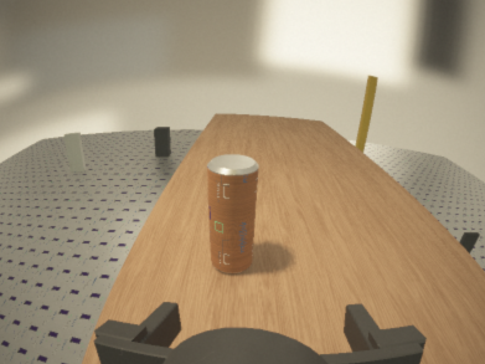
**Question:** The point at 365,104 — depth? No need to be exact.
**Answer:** Looking through the camera, the point at 365,104 is about 189 cm away.

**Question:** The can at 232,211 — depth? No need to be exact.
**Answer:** Looking through the camera, the can at 232,211 is about 26 cm away.

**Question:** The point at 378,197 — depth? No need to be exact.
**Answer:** Looking through the camera, the point at 378,197 is about 52 cm away.

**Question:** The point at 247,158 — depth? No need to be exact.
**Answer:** Looking through the camera, the point at 247,158 is about 28 cm away.

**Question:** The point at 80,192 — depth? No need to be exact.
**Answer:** Looking through the camera, the point at 80,192 is about 230 cm away.

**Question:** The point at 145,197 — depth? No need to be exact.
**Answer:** Looking through the camera, the point at 145,197 is about 223 cm away.

